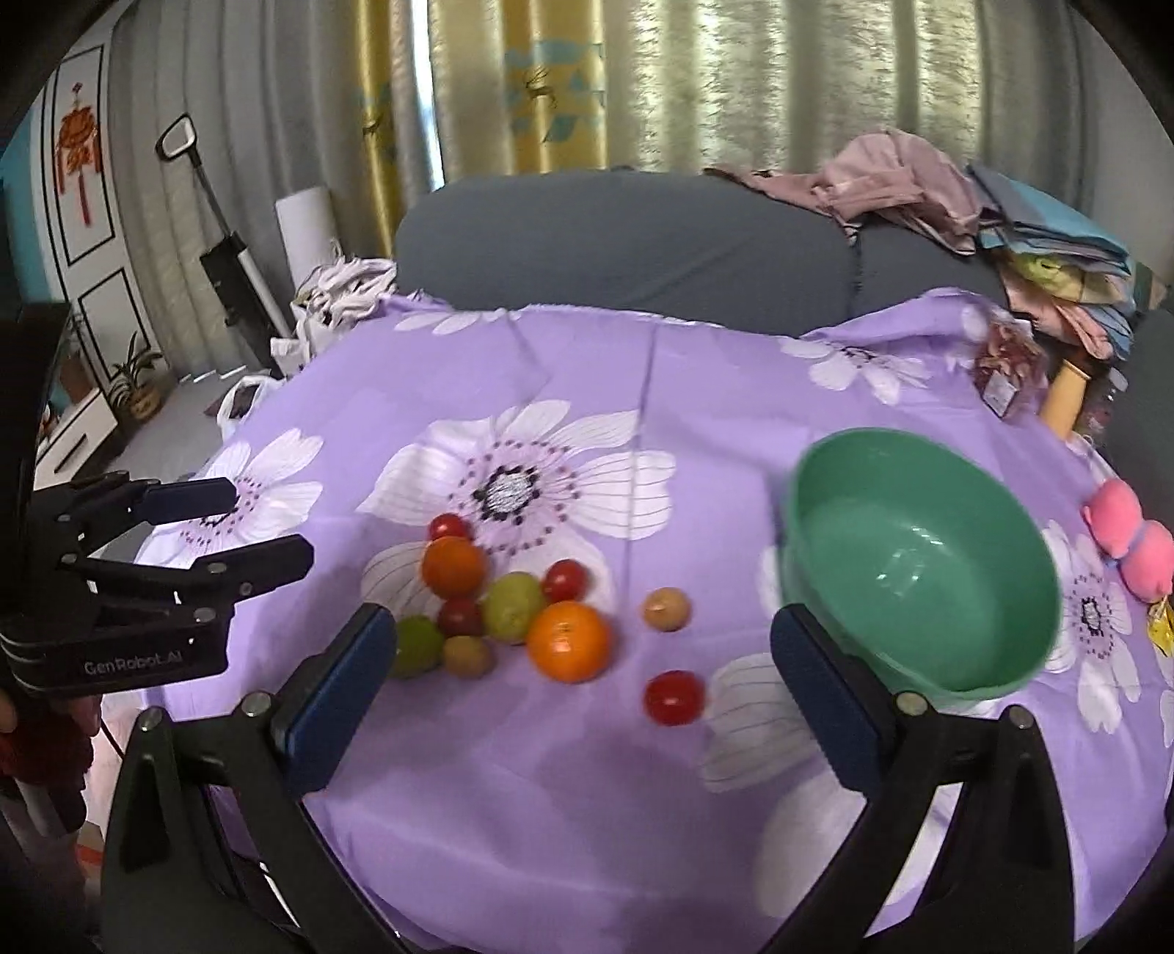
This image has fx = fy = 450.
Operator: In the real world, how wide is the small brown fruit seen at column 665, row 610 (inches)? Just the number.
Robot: 1.2
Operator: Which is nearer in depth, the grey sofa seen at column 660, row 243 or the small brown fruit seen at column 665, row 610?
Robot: small brown fruit
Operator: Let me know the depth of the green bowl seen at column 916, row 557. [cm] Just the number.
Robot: 26.8
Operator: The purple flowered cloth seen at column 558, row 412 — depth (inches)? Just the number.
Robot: 15.8
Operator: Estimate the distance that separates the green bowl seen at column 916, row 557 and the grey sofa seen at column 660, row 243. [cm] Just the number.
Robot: 52.3
